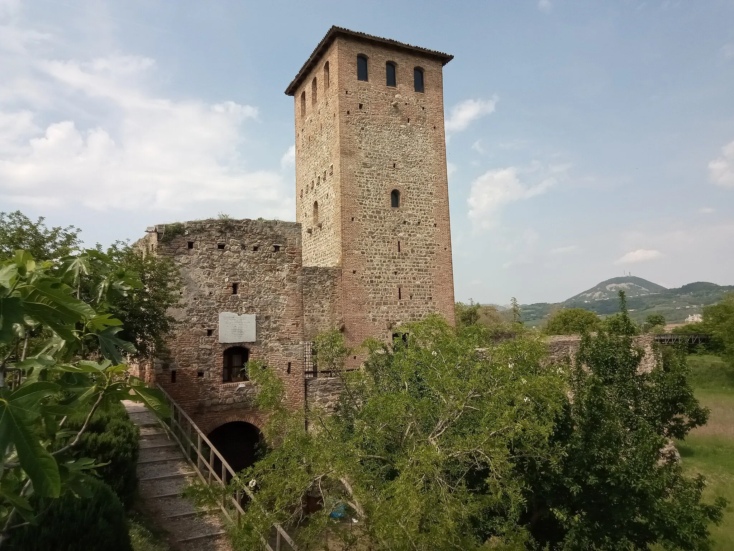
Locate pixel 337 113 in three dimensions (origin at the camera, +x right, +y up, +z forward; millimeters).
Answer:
(-1151, 6224, 17688)

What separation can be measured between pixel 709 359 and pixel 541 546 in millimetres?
38700

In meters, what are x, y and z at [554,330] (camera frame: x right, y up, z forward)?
(14.97, -4.43, 36.75)

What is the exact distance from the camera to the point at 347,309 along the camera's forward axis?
16.6 m

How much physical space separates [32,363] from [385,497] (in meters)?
4.51

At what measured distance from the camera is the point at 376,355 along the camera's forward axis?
11477mm

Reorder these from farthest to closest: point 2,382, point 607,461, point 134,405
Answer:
point 134,405
point 607,461
point 2,382

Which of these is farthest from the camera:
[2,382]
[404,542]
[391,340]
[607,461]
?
[391,340]

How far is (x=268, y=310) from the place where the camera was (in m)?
12.0

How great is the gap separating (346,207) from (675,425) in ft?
39.0

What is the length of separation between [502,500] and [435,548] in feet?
6.06

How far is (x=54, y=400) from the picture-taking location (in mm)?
4656

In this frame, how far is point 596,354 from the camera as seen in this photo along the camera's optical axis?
10.0 metres

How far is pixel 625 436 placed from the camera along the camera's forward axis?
9.30 meters

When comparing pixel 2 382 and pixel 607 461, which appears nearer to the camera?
pixel 2 382

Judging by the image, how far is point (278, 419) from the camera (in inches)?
296

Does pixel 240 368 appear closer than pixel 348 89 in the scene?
Yes

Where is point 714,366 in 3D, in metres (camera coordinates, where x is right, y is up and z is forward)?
(27.22, -7.15, 36.06)

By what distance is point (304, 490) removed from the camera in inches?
242

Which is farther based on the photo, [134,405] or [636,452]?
[134,405]

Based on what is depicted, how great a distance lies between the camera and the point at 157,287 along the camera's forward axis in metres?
10.2

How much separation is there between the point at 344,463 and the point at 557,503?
5553 millimetres

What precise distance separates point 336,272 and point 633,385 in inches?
395
